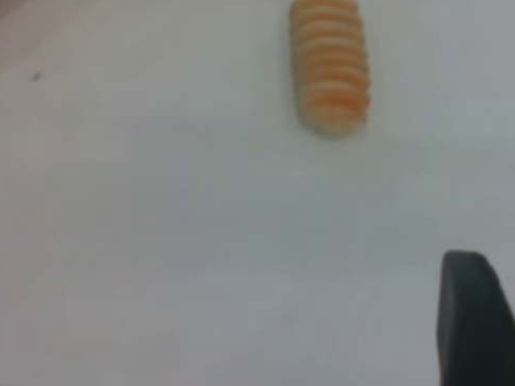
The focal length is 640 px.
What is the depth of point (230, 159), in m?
0.505
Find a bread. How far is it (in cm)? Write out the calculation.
Position in the image: (330, 57)
Opposite edges: (290, 62), (366, 56)
Size in pixels = √((366 - 290)² + (62 - 56)²) = 76 px
True size ≈ 6.3 cm
Distance from the camera = focal length · true size / size in pixels = 640 · 6.3 / 76 = 53.1 cm
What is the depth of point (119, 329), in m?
0.431
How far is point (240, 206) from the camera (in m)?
0.485
